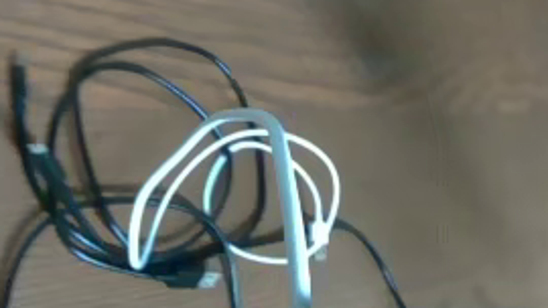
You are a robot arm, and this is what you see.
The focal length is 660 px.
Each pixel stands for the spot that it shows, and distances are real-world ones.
### Any idea how far point (354, 225) is from point (490, 31)? Answer in a sentence.
The vector from point (354, 225) to point (490, 31) has a length of 40.2 centimeters.

### Is point (490, 31) set back farther from the camera than point (141, 300)?
yes

### From where this photo was taken, how far away is point (404, 175)? Answer in a sentence.
The distance between the lens and point (404, 175) is 61.4 centimeters.

### How far does point (141, 300) sit from point (445, 187)? Answer in a sentence.
Point (445, 187) and point (141, 300) are 37.1 centimeters apart.

### Which one is more distant from the lens: point (445, 187) or point (35, 148)? Answer in a sentence.
Of point (445, 187) and point (35, 148), the camera is farther from point (445, 187).

### In terms of distance to the camera, which is greater: point (354, 225) or point (132, 240)? Answer in a sentence.
Given point (354, 225) and point (132, 240), the farther one from the lens is point (354, 225).

### From point (132, 240), how far is point (35, 148)? Answer in a sentence.
The real-world distance between point (132, 240) and point (35, 148) is approximately 7.7 centimeters.

